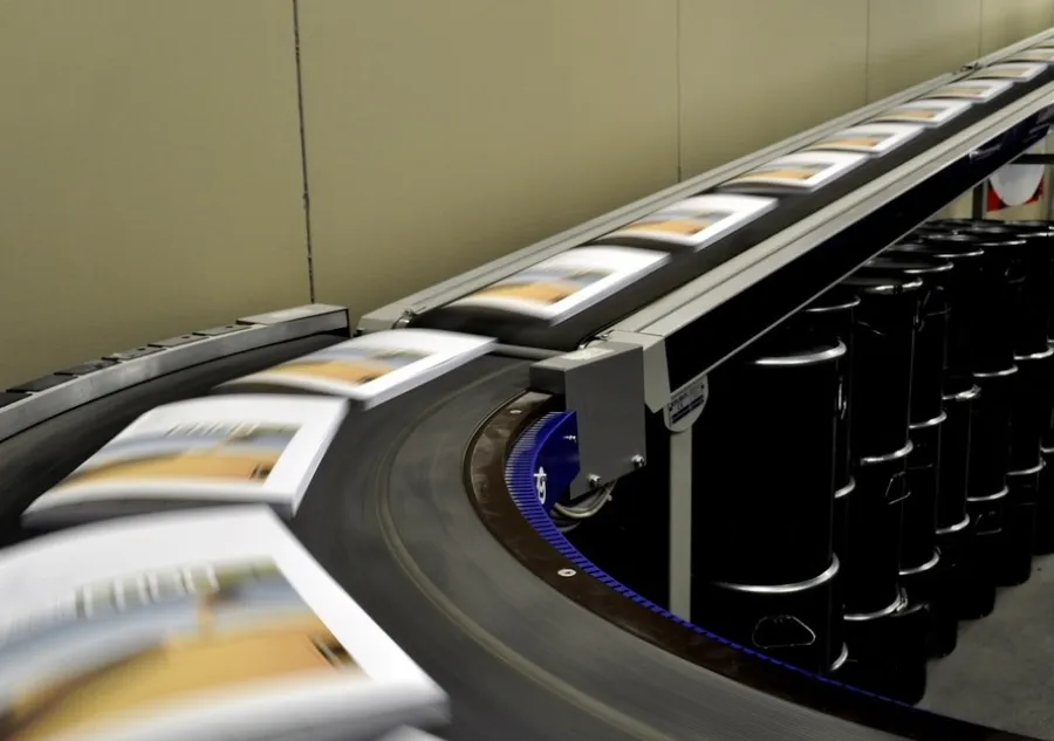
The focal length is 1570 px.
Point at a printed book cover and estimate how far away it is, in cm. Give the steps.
Pixel: (198, 460)
Opposite edges: (22, 514), (339, 425)
Apparent span = √((339 - 22)² + (514 - 425)²) = 329 px
True span ≈ 31.5 cm
Distance from the camera = focal length · true span / apparent span = 1570 · 31.5 / 329 = 150.3 cm
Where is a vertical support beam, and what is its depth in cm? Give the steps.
Pixel: (682, 525)
Opposite edges: (682, 431), (684, 618)
Apparent span = √((684 - 682)² + (618 - 431)²) = 187 px
True span ≈ 24.3 cm
Distance from the camera = focal length · true span / apparent span = 1570 · 24.3 / 187 = 204.0 cm
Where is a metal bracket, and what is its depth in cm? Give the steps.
Pixel: (600, 407)
Opposite edges: (588, 347), (614, 480)
Apparent span = √((614 - 588)² + (480 - 347)²) = 136 px
True span ≈ 15.2 cm
Distance from the camera = focal length · true span / apparent span = 1570 · 15.2 / 136 = 175.5 cm
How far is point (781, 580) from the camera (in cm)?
228.5
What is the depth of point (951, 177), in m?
2.710
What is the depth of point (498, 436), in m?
1.620
